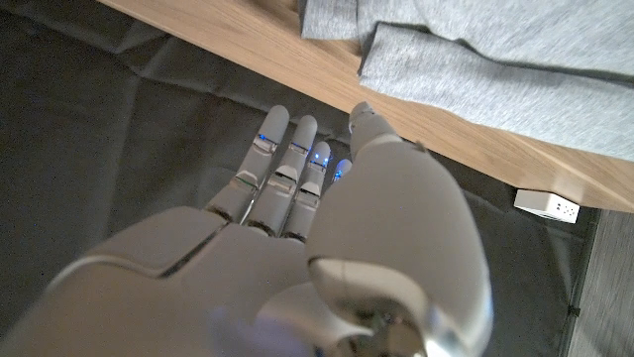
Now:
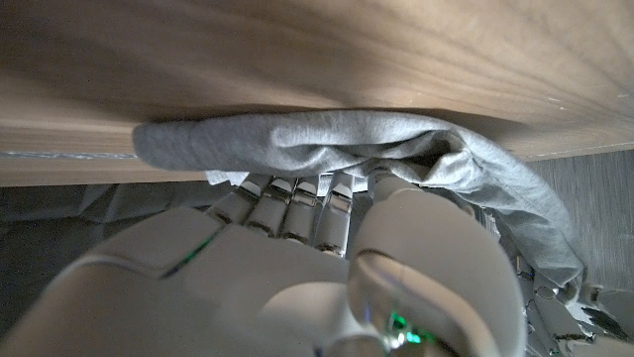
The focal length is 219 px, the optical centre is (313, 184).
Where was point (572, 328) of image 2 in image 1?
out of view
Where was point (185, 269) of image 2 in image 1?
on the gripper
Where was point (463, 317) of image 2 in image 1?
moved
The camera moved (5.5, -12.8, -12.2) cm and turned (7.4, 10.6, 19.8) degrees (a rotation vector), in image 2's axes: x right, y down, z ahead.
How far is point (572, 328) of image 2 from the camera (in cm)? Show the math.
Same point in image 1: out of view, so can't triangulate
Depth ≈ 23.6 cm
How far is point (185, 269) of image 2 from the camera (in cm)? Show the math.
Same point in image 1: it moves with the camera, so can't triangulate
Depth ≈ 6.0 cm
